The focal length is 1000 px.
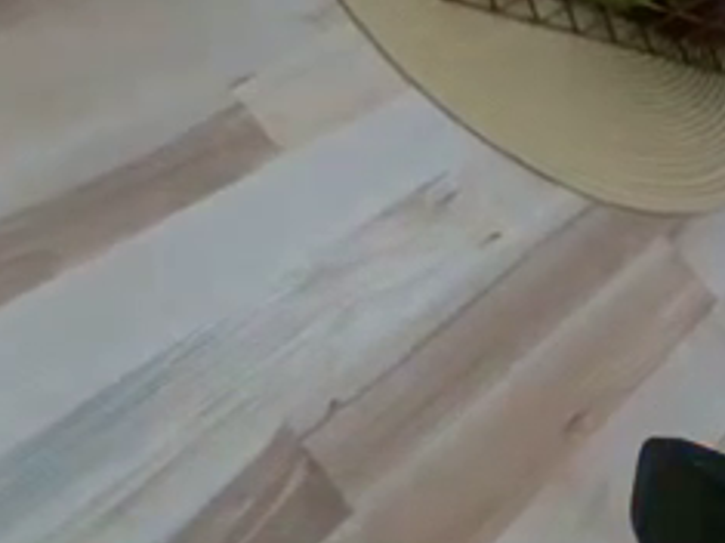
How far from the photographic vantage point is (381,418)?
396 millimetres

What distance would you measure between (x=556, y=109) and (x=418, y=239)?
0.468 feet

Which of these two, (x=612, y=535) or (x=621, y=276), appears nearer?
(x=612, y=535)

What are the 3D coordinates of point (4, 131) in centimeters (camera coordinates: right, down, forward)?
(-13.5, -5.4, 36.3)

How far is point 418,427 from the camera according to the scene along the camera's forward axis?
404 mm

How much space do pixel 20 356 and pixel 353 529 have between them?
0.135 meters

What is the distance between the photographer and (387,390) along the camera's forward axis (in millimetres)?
404

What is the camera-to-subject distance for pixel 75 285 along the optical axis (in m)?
0.349

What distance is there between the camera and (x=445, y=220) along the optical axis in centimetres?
46.9

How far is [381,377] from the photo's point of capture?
0.405 metres

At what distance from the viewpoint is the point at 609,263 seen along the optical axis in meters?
0.516

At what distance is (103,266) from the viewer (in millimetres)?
359

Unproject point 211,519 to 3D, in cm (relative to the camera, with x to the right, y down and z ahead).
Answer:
(-5.2, 8.5, 33.5)

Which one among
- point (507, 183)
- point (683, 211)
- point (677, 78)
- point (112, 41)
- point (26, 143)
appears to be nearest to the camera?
point (26, 143)

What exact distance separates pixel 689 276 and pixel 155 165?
0.958ft

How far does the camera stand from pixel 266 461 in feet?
1.176

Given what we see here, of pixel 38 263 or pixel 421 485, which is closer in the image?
pixel 38 263

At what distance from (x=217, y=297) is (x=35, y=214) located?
0.076 m

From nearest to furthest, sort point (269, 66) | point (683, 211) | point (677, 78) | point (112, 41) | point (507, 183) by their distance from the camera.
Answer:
point (112, 41), point (269, 66), point (507, 183), point (683, 211), point (677, 78)

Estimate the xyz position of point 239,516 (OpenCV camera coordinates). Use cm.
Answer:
(-4.3, 8.5, 34.2)

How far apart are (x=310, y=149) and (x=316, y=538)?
174 mm

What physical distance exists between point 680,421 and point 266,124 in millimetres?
234

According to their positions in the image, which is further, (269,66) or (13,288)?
(269,66)
